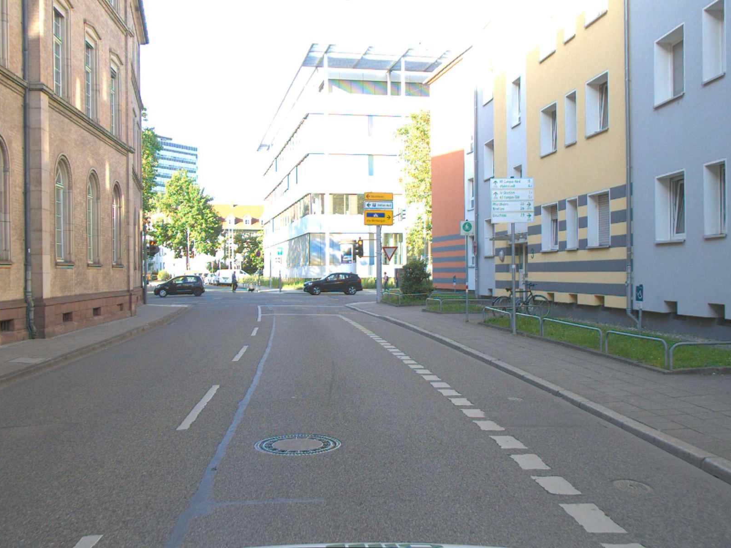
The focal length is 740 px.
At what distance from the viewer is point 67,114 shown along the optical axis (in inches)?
789

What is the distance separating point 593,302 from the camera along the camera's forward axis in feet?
63.1

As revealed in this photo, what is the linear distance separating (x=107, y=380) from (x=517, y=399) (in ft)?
20.6

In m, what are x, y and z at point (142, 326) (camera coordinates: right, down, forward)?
(-6.94, 1.56, 22.81)

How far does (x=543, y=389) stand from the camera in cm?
991

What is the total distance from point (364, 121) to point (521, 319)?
57.3 metres

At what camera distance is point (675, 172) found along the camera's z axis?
15.3 m

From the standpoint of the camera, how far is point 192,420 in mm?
7714

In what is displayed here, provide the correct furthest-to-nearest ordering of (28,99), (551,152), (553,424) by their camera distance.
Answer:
(551,152) → (28,99) → (553,424)

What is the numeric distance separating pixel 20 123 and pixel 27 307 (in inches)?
167

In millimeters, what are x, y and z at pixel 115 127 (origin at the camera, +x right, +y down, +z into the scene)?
(-8945, -4989, 26157)

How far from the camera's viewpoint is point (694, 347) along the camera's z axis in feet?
40.1

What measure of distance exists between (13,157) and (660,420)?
15.3 metres

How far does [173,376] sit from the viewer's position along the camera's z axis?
11.4m

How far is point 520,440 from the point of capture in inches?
269

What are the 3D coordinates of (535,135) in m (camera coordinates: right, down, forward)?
(5.31, -4.13, 23.20)

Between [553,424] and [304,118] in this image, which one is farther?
[304,118]

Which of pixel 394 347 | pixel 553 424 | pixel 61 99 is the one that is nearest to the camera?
pixel 553 424

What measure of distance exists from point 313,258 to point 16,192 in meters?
55.7

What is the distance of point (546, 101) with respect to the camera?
22.3m

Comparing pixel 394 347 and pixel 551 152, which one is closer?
pixel 394 347

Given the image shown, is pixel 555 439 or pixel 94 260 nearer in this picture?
pixel 555 439

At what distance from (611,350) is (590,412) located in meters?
4.87
